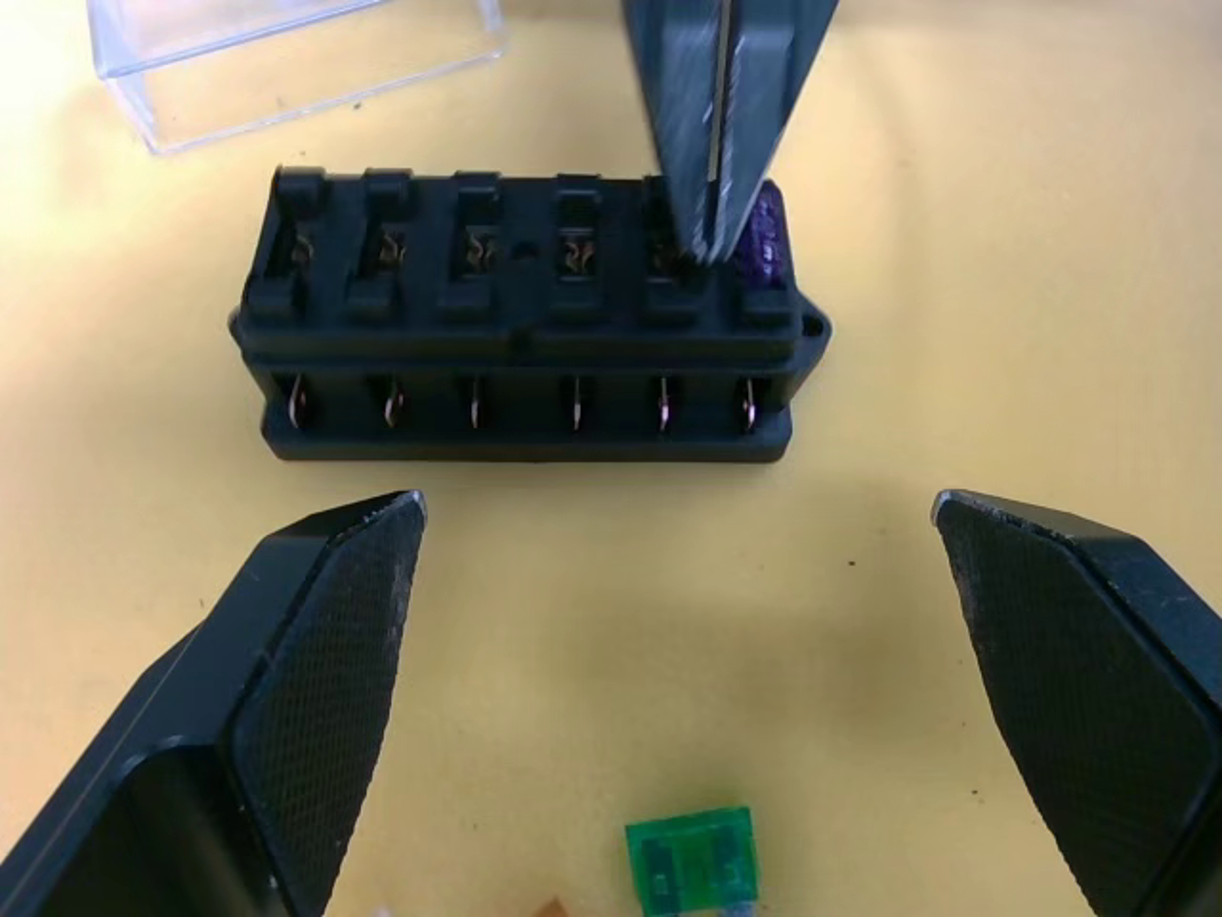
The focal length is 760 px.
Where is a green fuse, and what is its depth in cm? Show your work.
Position in the image: (694, 860)
Edges: (634, 873), (754, 861)
Size in pixels = √((754 - 634)² + (873 - 861)²) = 121 px
Real size ≈ 1.6 cm
Depth = focal length × real size / size in pixels = 760 × 1.6 / 121 = 10.0 cm
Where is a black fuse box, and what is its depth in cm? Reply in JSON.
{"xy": [468, 316], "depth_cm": 10.7}
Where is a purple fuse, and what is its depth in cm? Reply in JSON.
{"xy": [760, 256], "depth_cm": 10.9}
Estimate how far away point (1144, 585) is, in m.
0.07
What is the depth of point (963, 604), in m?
0.10
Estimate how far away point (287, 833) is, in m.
0.06
